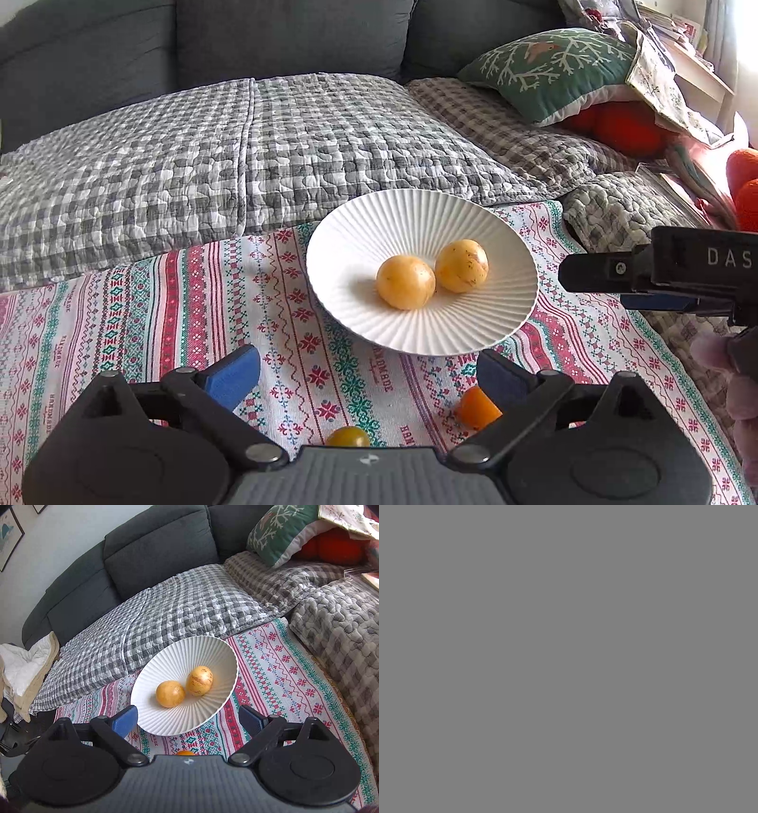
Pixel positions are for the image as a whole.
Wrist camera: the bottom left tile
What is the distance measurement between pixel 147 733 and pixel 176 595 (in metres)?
0.459

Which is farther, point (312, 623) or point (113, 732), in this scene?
point (312, 623)

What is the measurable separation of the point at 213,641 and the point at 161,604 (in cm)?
31.3

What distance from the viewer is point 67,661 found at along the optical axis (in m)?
0.658

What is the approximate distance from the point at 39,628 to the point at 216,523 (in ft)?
4.451

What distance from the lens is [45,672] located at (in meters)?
0.850

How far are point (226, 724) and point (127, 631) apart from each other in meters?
0.404

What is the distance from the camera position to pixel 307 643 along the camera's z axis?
26.5 cm

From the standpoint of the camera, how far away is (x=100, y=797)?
33 millimetres

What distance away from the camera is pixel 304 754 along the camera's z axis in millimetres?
49

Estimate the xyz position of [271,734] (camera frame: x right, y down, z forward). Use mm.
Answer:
(40, 33, 74)

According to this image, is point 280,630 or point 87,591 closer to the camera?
point 280,630

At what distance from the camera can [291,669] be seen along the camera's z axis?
0.850ft

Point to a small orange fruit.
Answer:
(185, 753)

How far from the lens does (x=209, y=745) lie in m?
0.243

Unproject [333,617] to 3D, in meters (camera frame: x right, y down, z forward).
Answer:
(0.239, -0.080, 0.208)

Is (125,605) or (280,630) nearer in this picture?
(280,630)

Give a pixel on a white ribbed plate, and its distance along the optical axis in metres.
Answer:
(166, 718), 0.289 metres

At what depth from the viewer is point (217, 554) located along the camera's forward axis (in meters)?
0.700
